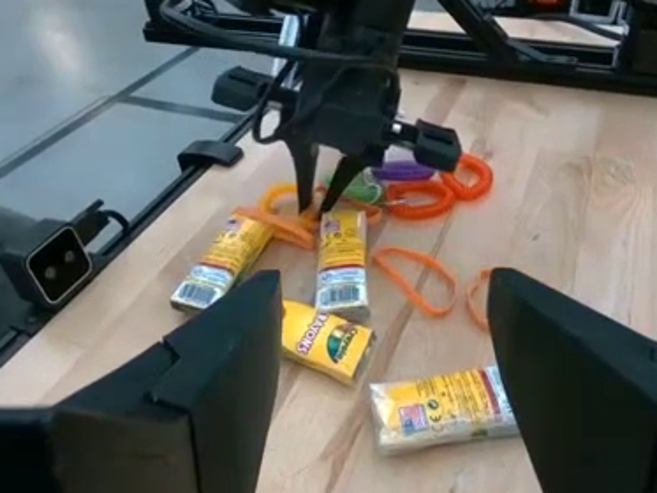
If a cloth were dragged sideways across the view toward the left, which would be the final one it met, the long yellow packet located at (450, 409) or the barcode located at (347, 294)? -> The barcode
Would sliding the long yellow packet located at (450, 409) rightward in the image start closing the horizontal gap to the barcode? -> No
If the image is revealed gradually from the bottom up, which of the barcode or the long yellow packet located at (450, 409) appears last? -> The barcode
